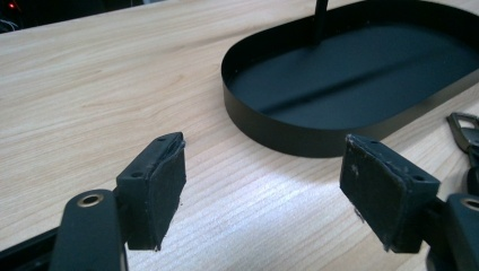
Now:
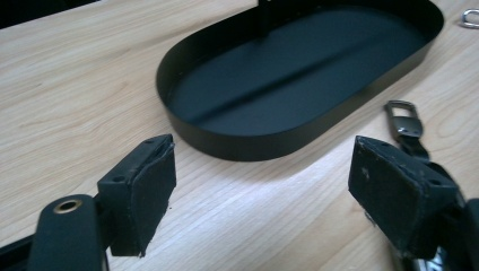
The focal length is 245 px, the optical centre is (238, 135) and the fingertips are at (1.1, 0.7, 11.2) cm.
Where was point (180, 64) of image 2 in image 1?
[236, 63]
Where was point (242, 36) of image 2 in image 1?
[295, 42]
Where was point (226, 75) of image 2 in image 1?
[281, 76]
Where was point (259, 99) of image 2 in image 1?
[316, 101]
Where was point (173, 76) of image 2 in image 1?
[230, 72]
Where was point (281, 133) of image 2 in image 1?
[341, 132]
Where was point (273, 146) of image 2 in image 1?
[337, 144]
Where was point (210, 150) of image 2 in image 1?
[270, 143]
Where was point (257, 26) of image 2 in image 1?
[310, 34]
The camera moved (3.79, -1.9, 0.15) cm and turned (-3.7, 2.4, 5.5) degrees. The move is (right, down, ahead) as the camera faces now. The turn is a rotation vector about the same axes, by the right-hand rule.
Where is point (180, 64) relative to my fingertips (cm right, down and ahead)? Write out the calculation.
Match in image 1: (236, 63)
Lens distortion: small
With the camera's turn undone = (236, 63) rotated by (3.7, -2.4, -5.5) degrees = (218, 46)
Shift in x = 218 - 180 = 38 px
Pixels from centre = 218 - 238 = -20 px
Depth = (focal length * move right - pixels from centre * move ahead) / shift = (245 * 3.79 - (-20) * 0.15) / 38 = (928.55 - (-3)) / 38 = 931.55 / 38 = 24.5 cm
Right of the camera = (x - centre x) * depth / focal length = (180 - 238) * 24.5 / 245 = -5.8 cm
Down from the camera = (y - centre y) * depth / focal length = (64 - 135) * 24.5 / 245 = -7.1 cm
Offset = (right, down, depth) - fingertips = (-5.8, -7.1, 24.5) - (1.1, 0.7, 11.2) = (-6.9, -7.8, 13.3) cm
If I closed now, would that point be between the fingertips? no
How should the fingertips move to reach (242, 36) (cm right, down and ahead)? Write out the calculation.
Match in image 1: (295, 42)
Lens distortion: small
With the camera's turn undone = (295, 42) rotated by (3.7, -2.4, -5.5) degrees = (276, 20)
Shift in x = 276 - 242 = 34 px
Pixels from centre = 276 - 238 = 38 px
Depth = (focal length * move right - pixels from centre * move ahead) / shift = (245 * 3.79 - 38 * 0.15) / 34 = (928.55 - 5.7) / 34 = 922.85 / 34 = 27.1 cm
Right of the camera = (x - centre x) * depth / focal length = (242 - 238) * 27.1 / 245 = 0.4 cm
Down from the camera = (y - centre y) * depth / focal length = (36 - 135) * 27.1 / 245 = -11.0 cm
Offset = (right, down, depth) - fingertips = (0.4, -11.0, 27.1) - (1.1, 0.7, 11.2) = (-0.7, -11.7, 15.9) cm
If I closed now, would that point be between the fingertips? no
